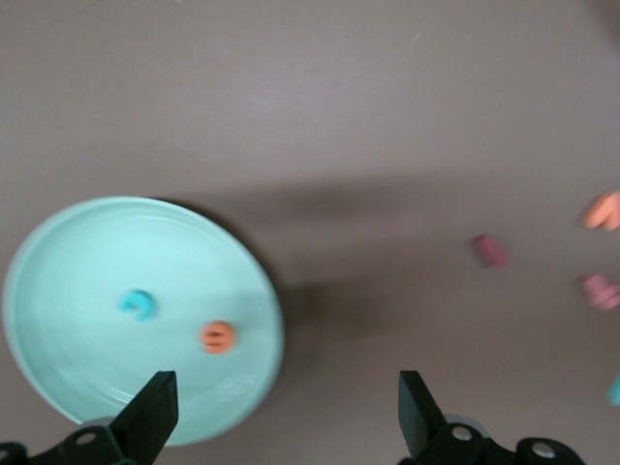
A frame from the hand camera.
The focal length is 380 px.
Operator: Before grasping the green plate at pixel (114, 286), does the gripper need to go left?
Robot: Yes.
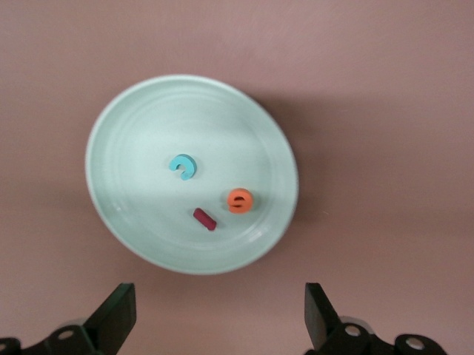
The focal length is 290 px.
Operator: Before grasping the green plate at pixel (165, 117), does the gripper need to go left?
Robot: Yes.
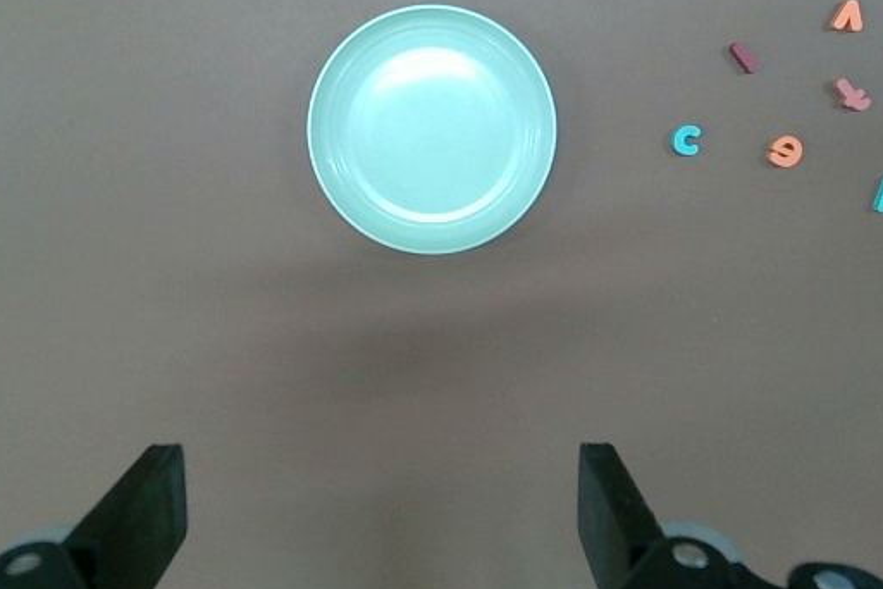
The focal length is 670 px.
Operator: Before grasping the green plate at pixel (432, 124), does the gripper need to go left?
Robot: No.
